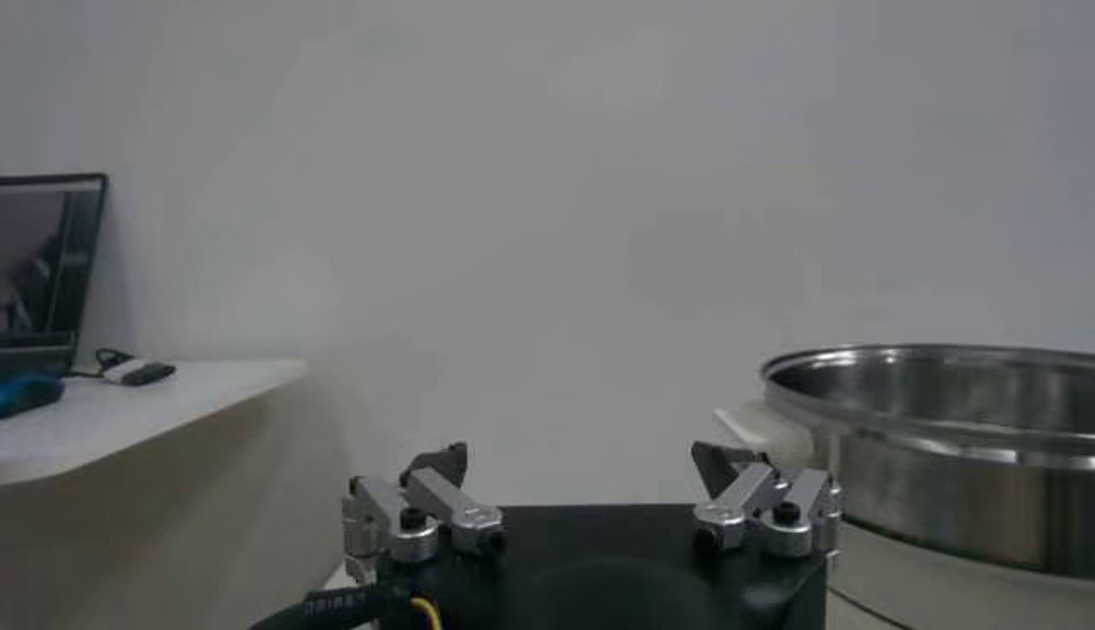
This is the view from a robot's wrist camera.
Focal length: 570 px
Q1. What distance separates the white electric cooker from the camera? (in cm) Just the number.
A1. 33.2

